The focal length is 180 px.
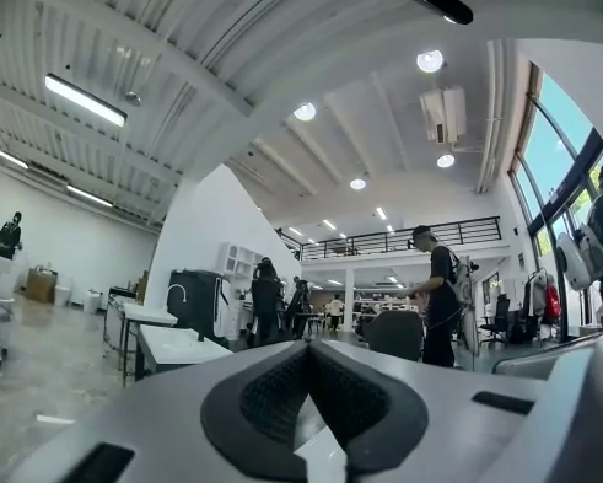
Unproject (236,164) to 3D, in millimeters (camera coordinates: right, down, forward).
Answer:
(-2617, -3132, 7006)

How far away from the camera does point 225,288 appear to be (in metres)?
2.37

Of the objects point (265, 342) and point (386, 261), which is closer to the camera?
point (265, 342)

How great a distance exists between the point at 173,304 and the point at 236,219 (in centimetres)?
258.0

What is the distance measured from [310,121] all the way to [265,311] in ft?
19.12

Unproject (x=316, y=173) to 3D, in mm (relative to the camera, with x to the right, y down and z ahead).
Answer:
(616, -2882, 7641)

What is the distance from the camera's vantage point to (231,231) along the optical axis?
3930mm

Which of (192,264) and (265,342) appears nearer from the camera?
(265,342)

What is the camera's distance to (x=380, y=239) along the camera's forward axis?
689.9 centimetres

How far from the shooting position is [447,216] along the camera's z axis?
5.37 m

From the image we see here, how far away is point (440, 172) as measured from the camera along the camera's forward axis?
5.67m

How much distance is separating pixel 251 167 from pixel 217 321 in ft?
21.46

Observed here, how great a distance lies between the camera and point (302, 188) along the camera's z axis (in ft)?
27.34

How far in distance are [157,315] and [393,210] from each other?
290.79 inches

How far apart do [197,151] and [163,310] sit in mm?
2125

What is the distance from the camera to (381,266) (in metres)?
6.14

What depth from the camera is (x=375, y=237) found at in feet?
23.28

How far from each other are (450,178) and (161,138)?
805.0 centimetres

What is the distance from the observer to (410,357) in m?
1.10

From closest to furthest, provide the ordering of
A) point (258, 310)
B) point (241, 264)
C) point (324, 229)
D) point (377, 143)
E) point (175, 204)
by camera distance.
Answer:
point (258, 310), point (175, 204), point (241, 264), point (377, 143), point (324, 229)

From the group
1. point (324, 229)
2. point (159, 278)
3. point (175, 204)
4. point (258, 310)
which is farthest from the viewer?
point (324, 229)

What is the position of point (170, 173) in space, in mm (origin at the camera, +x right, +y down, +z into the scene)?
(-2181, -1143, 2646)

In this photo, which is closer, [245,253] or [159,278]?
[159,278]
